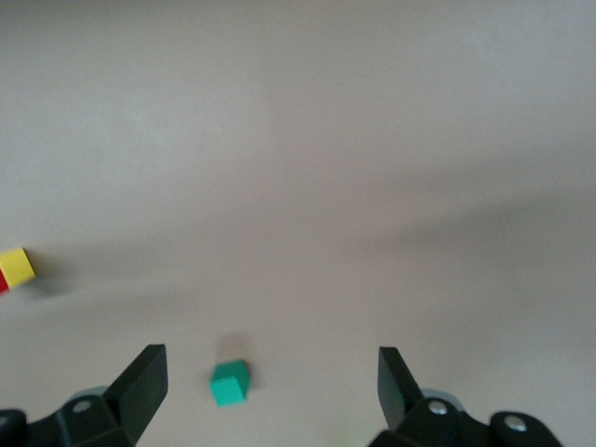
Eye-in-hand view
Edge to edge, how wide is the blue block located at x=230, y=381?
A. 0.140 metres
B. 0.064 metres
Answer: B.
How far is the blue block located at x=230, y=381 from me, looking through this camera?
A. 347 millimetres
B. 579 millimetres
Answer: B.
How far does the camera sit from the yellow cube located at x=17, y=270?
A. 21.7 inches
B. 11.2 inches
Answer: A.
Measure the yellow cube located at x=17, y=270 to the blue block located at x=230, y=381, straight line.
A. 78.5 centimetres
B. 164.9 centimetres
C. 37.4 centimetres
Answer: C.
